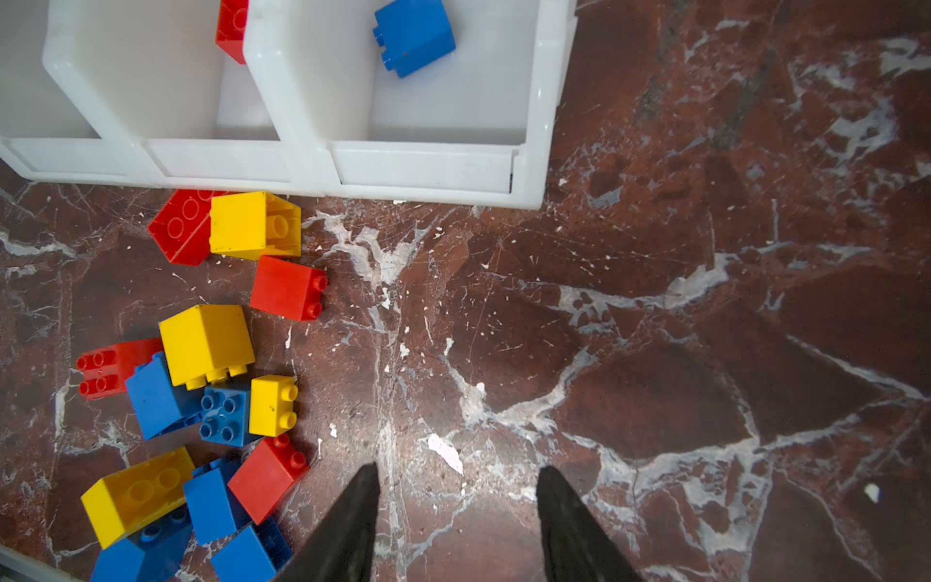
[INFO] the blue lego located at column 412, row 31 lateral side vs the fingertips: left
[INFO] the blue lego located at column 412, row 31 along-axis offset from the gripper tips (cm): 16.9
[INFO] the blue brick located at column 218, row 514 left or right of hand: left
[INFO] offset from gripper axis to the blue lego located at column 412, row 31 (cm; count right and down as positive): -2.7, -12.9
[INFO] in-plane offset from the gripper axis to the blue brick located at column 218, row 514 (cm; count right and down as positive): -15.1, 12.2
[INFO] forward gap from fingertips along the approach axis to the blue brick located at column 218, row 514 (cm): 6.2
